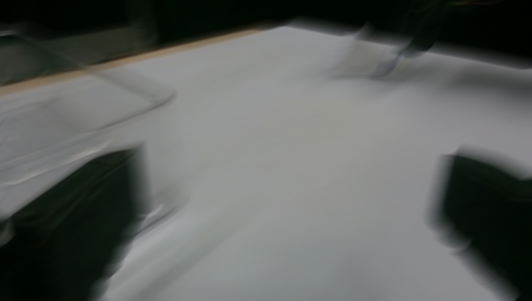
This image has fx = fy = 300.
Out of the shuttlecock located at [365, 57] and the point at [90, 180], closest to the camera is the point at [90, 180].
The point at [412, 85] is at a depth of 39.6 centimetres.
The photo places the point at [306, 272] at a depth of 16.6 centimetres.
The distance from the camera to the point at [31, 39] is 28.4 centimetres.
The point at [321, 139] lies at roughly 27.8 centimetres from the camera.
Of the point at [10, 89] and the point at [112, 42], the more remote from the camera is the point at [112, 42].
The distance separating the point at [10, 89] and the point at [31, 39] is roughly 7.0 centimetres.
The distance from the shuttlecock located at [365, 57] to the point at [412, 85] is 7.3 centimetres.
